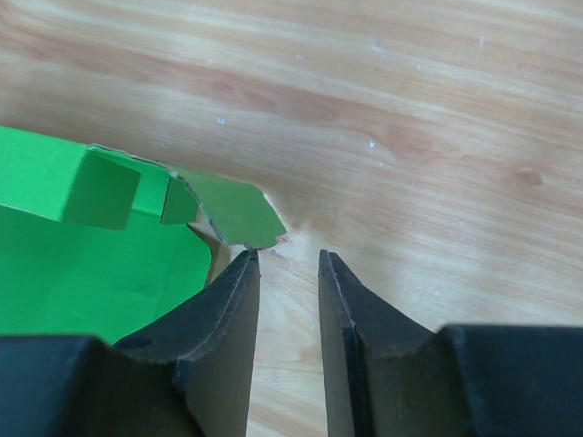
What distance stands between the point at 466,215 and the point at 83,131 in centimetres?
18.3

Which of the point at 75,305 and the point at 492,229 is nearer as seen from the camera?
the point at 492,229

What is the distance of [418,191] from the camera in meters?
0.18

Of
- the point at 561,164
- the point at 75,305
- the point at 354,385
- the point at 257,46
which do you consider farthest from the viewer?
the point at 75,305

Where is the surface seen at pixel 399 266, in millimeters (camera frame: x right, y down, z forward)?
(46, 20, 182)

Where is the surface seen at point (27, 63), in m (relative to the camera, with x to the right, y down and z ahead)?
(-0.135, -0.080, 0.216)

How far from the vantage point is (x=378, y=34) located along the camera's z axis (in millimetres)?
179

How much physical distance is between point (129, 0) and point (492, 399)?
0.746 feet

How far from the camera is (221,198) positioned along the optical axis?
0.16m

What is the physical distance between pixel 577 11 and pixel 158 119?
0.593 ft

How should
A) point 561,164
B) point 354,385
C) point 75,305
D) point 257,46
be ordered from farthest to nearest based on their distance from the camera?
point 75,305
point 257,46
point 561,164
point 354,385

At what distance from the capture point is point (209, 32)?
195mm

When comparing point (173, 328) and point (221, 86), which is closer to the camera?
point (173, 328)

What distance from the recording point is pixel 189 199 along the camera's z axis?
0.621 feet

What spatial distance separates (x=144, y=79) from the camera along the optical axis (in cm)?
20.3

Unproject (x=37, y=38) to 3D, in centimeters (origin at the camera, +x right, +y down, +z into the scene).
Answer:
(-12.9, -9.2, 21.4)

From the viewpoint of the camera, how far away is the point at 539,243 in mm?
170

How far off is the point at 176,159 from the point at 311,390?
122 millimetres

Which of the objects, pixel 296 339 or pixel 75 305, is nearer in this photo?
pixel 296 339

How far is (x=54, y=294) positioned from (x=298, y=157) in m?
0.14

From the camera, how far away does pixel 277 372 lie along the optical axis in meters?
0.20

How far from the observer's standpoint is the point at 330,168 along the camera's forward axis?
186 mm

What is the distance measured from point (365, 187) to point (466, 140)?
0.147 ft
